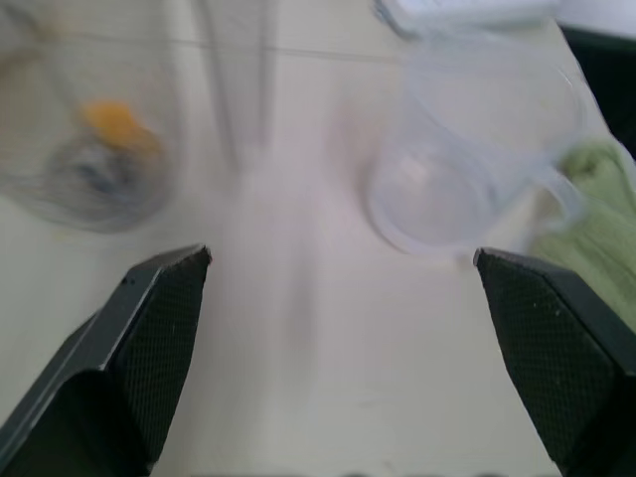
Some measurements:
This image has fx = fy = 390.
Input: The point at (303, 344): more than 0.1 metres from the lens or not? (yes/no)
Output: yes
Input: What's the distance to the point at (590, 401) from the camera position? No need to be exact.
Output: 0.06 metres
Input: What's the spatial distance between the point at (303, 344) and the point at (590, 401)? No need to be exact.
Output: 0.18 metres
Input: Tell me the distance between the point at (594, 159) and the point at (534, 407). No need to be exact.
Output: 0.28 metres
Input: Tell me which of the point at (556, 433) and the point at (498, 238) is more distant from the lens.
Output: the point at (498, 238)
Input: Pick the farther one: the point at (594, 159) or the point at (605, 306).
Output: the point at (594, 159)
